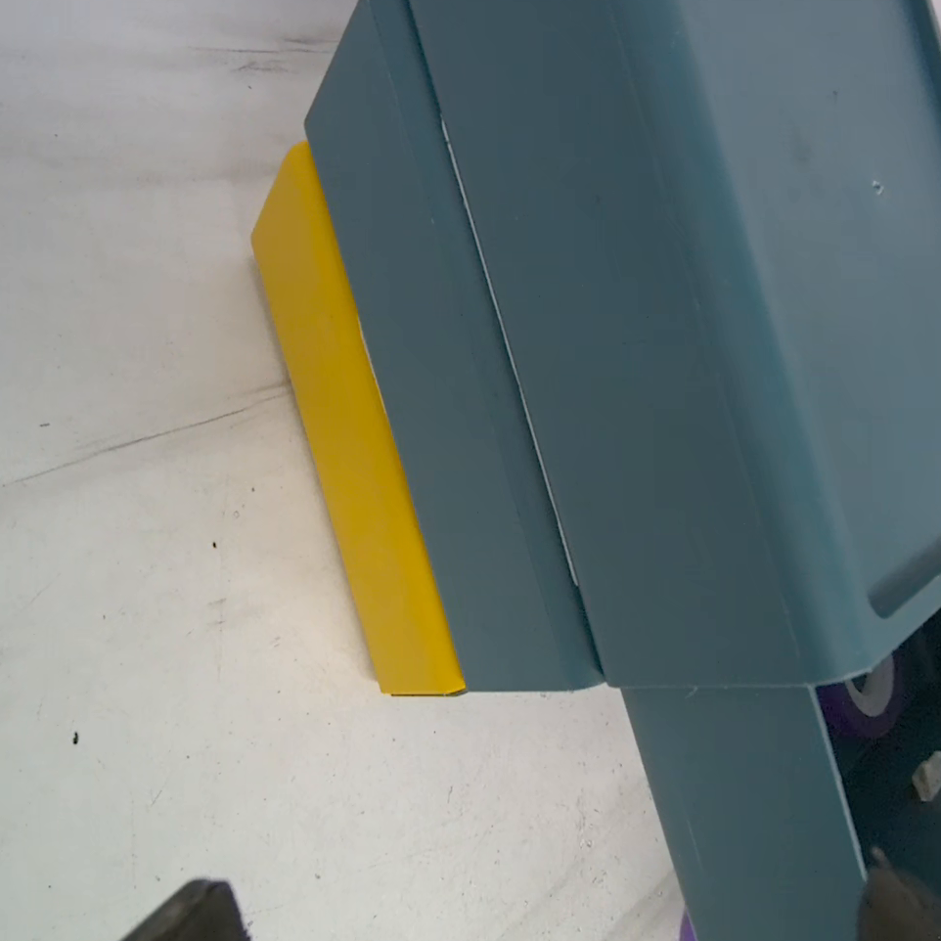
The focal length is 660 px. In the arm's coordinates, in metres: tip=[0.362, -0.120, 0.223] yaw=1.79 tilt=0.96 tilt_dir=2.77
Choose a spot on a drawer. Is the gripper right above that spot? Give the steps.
Drawer: at (736, 802)
Spot straight below the gripper: (186, 791)
Error right in the image ≈ 0.082 m
Error up in the image ≈ 0.005 m
Image right, in the arm's axes = (cos(yaw), sin(yaw)) = (cos(1.79), sin(1.79)) = (-0.217, 0.976)
Image up, in the arm's axes = (-sin(yaw), cos(yaw)) = (-0.976, -0.217)
Move = error right * image right + error up * image up = 0.082 * (-0.217, 0.976) + 0.005 * (-0.976, -0.217) = (-0.023, 0.079) m
New position = tip + move = (0.362, -0.120) + (-0.023, 0.079) = (0.339, -0.041) m
Distance to move = sqrt((-0.023)^2 + 0.079^2) = 0.082 m
Lined up (within 0.02 m)? 0.082 >= 0.02, so no
